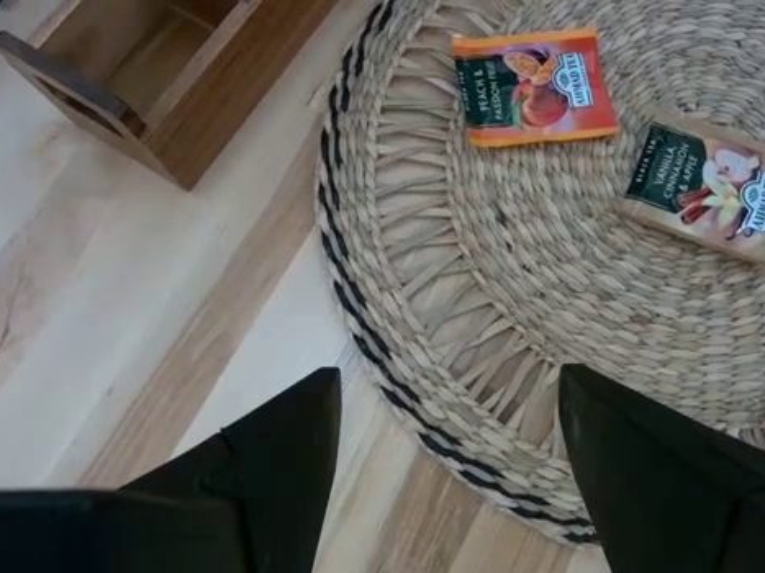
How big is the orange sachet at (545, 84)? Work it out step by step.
Actual size: about 7.2 cm
Edges: (461, 93), (602, 79)
Apparent size = sqrt((602 - 461)^2 + (93 - 79)^2) = 142 px
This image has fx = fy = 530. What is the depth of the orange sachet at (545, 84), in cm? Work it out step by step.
Depth = focal length * actual size / apparent size = 530 * 7.2 / 142 = 26.9 cm
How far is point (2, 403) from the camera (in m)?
0.241
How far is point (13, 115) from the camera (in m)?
0.277
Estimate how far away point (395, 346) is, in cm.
24.3
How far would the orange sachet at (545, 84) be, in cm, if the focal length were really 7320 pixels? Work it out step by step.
Depth = focal length * actual size / apparent size = 7320 * 7.2 / 142 = 371.2 cm
